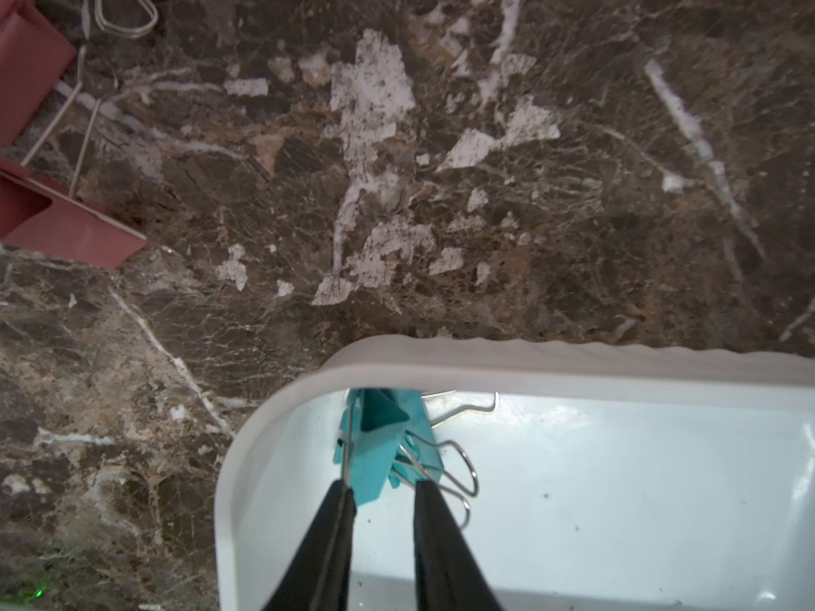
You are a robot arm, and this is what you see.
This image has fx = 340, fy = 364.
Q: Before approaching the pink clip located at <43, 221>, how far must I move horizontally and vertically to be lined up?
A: left: 112 mm / up: 60 mm
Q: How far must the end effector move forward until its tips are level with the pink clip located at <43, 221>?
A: about 49 mm
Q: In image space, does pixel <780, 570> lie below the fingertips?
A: yes
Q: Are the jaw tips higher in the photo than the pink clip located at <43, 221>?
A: no
